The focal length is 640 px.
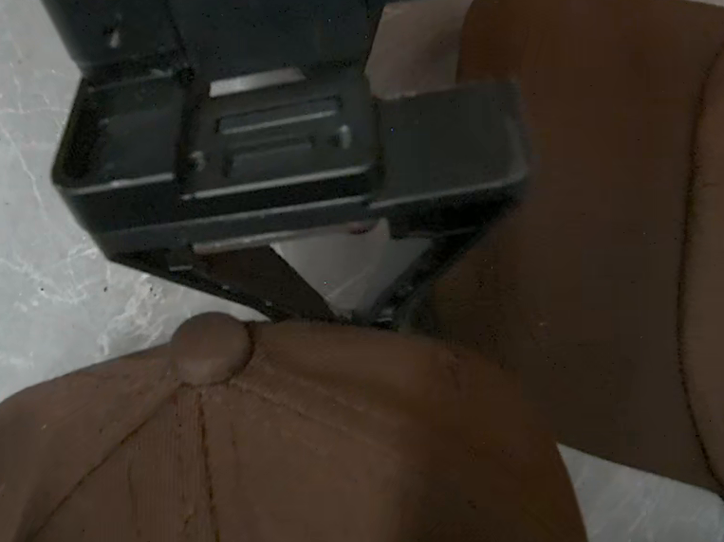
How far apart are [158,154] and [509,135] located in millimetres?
49

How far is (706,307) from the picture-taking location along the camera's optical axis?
21.6 centimetres

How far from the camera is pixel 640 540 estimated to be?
24.9 centimetres

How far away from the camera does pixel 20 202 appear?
18.1 centimetres

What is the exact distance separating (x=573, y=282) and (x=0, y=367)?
0.578 feet

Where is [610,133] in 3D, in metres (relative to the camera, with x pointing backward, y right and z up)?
(-0.213, 0.075, 0.041)

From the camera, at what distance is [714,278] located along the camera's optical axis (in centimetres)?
21.2

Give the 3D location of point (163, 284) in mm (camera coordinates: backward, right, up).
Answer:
(-195, -64, -4)

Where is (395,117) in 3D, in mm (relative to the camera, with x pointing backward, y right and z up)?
(-96, 4, 21)

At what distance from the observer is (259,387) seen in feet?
0.424

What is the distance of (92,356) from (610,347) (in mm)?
164

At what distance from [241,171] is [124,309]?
0.120m

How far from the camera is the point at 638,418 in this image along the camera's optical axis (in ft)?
0.775

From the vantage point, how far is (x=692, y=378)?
0.749ft

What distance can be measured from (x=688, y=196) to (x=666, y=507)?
0.108m

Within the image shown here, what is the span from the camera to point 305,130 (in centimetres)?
8.9

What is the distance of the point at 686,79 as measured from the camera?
0.228m
